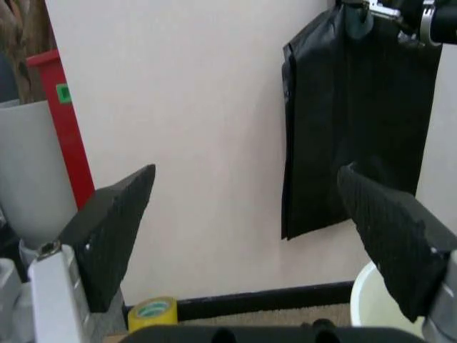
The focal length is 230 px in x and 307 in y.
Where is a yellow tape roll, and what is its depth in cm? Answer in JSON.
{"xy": [159, 311], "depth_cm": 59.8}
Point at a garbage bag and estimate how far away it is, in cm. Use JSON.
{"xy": [359, 91], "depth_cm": 46.0}
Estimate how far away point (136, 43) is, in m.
0.479
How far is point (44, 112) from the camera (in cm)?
70.9
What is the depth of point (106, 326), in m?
0.664
